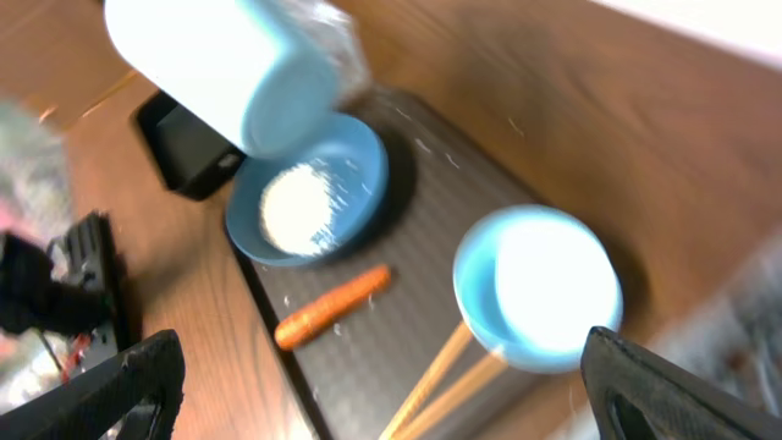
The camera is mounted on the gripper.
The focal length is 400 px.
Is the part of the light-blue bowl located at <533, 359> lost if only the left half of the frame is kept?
yes

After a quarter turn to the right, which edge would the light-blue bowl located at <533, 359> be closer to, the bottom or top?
bottom

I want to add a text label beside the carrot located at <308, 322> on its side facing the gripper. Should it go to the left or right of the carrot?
right

